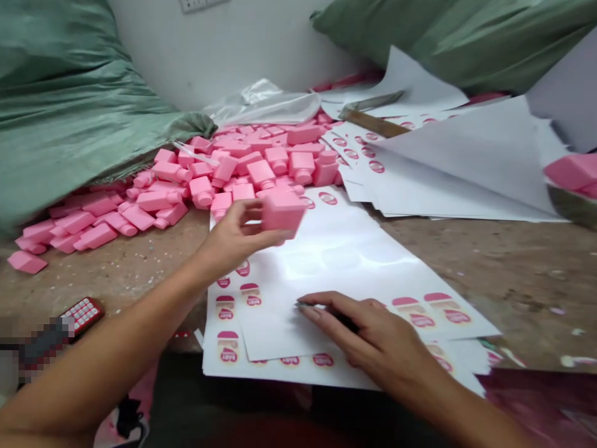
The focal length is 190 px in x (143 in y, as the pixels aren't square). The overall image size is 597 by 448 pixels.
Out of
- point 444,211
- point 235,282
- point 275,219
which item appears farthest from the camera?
point 444,211

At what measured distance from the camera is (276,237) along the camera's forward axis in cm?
21.1

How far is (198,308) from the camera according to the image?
0.253m

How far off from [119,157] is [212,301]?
1.345ft

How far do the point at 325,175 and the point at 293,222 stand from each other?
10.33 inches

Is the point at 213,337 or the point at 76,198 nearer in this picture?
the point at 213,337

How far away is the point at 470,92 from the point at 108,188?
0.894 metres

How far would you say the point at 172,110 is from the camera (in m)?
0.598

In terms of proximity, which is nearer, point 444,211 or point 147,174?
point 147,174

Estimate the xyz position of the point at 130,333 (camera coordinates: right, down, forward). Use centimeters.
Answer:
(-13.9, 13.2, 13.0)

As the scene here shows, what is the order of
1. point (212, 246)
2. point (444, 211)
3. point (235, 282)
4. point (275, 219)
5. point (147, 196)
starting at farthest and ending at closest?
point (444, 211) → point (147, 196) → point (235, 282) → point (275, 219) → point (212, 246)

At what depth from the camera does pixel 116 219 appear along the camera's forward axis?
30.6 centimetres

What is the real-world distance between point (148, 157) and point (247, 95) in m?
0.713

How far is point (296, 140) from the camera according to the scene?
1.685 feet

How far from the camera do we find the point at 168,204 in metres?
0.325

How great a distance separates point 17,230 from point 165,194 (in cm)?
38.7

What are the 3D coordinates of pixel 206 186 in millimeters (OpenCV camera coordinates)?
(-168, -100, 347)

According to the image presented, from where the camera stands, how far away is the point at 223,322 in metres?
0.238

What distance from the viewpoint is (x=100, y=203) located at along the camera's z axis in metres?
0.299

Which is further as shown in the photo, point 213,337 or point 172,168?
point 172,168

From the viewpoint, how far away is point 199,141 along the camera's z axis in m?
0.417

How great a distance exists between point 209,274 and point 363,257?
225mm

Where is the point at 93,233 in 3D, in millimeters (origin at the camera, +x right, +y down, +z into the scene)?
(-414, 27, 282)
